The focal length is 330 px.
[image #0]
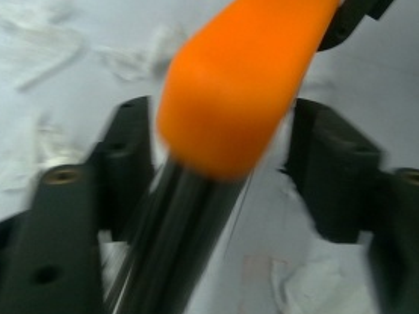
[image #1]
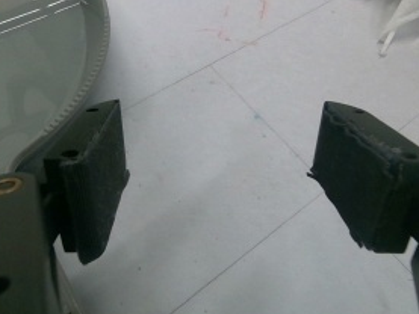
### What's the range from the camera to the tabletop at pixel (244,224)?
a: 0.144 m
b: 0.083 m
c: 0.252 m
a

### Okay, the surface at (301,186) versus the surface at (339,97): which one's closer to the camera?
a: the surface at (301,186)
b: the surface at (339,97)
a

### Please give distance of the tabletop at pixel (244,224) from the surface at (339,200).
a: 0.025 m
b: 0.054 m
b

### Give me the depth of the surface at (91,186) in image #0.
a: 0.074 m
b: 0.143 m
a

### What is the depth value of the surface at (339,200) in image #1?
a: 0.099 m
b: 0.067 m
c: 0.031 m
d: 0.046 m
a

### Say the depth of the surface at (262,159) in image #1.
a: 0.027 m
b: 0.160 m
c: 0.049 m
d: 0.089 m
b

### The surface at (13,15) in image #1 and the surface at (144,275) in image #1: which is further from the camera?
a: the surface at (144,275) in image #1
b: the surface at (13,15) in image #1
b

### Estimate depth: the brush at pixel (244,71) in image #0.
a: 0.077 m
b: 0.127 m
a

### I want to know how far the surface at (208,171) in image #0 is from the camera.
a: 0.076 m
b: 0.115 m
a

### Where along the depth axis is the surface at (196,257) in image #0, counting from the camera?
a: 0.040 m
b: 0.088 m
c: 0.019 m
b

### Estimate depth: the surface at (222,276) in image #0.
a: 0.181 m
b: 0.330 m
a

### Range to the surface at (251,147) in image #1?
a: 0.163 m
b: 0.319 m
a

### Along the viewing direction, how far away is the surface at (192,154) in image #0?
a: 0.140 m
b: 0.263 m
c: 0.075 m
c

